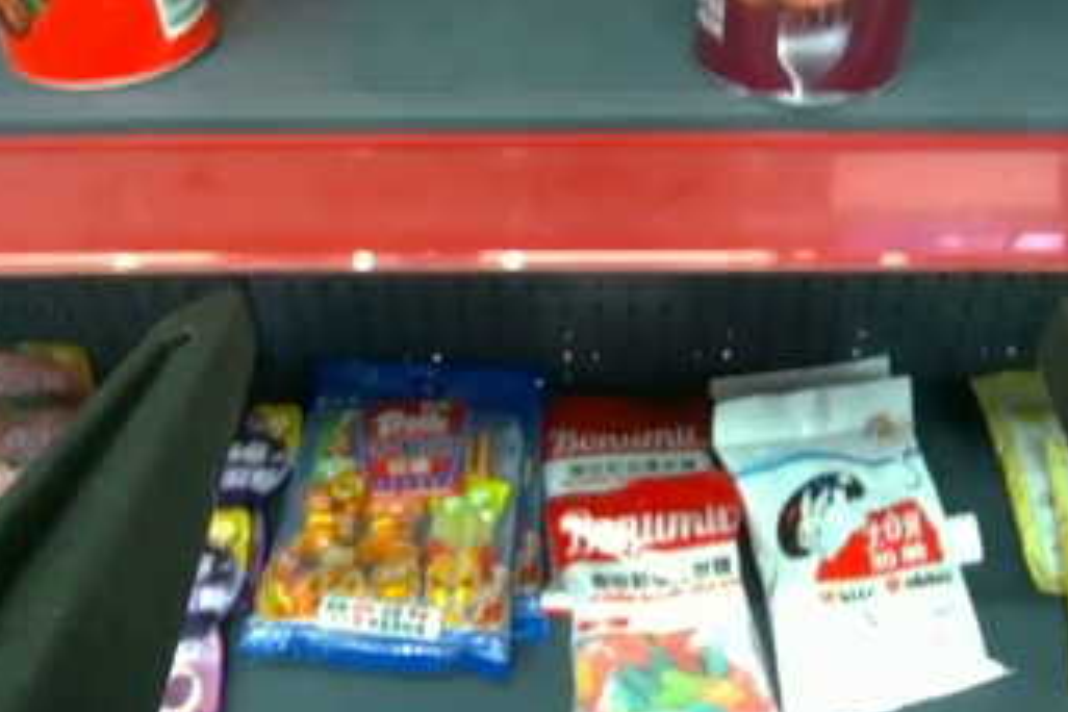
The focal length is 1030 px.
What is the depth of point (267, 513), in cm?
69.2
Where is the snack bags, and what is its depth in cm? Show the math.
Pixel: (398, 516)
Edge pixels: (283, 506), (535, 525)
Apparent size = sqrt((535 - 283)^2 + (525 - 506)^2) = 253 px
Physical size ≈ 16.5 cm
Depth = focal length * physical size / apparent size = 1030 * 16.5 / 253 = 67.2 cm
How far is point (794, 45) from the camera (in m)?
0.296
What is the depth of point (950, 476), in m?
0.728
